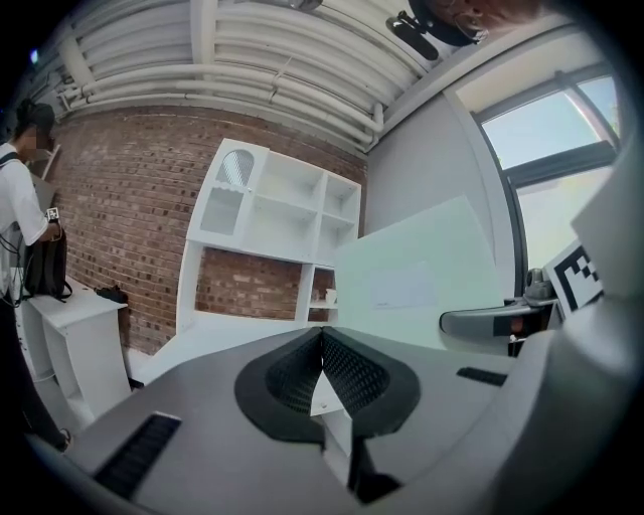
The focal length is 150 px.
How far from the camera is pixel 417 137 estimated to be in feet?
3.294

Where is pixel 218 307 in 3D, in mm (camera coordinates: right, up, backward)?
(-722, -361, -921)

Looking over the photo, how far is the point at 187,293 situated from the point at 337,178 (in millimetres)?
1206

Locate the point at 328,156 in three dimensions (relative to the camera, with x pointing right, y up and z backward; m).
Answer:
(0.069, 1.006, -1.368)

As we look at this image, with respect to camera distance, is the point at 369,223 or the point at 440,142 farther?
the point at 369,223

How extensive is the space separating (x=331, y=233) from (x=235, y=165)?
83.7cm

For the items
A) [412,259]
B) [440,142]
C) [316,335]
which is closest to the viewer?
[316,335]

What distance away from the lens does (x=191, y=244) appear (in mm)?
662

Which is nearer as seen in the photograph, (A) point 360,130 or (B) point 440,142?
(B) point 440,142

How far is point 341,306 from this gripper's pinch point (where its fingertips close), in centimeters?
15.4

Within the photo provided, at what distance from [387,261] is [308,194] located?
110.0 centimetres

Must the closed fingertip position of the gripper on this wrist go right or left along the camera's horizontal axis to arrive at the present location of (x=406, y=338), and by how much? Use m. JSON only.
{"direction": "right", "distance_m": 0.099}

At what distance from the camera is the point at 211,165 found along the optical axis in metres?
0.669

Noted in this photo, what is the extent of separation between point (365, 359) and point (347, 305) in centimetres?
18.9

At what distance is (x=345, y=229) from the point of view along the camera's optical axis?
1136mm

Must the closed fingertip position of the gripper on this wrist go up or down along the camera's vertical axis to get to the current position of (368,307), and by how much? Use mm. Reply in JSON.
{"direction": "down", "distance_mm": 23}

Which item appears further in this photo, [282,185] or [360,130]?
[360,130]

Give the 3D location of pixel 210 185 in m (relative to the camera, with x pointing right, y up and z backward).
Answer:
(-0.597, 0.381, -0.669)

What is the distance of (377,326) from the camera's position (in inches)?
7.83

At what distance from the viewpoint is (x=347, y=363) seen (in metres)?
0.075

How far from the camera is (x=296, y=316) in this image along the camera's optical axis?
1024 millimetres

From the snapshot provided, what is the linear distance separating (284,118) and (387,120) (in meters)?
0.991

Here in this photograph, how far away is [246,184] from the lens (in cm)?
74.9

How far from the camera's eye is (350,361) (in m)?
0.072

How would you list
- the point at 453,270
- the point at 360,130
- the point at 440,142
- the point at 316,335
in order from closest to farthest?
the point at 316,335 < the point at 453,270 < the point at 440,142 < the point at 360,130

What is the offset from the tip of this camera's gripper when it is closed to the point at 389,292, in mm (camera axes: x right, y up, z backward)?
(85, 4, -85)

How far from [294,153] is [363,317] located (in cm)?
147.9
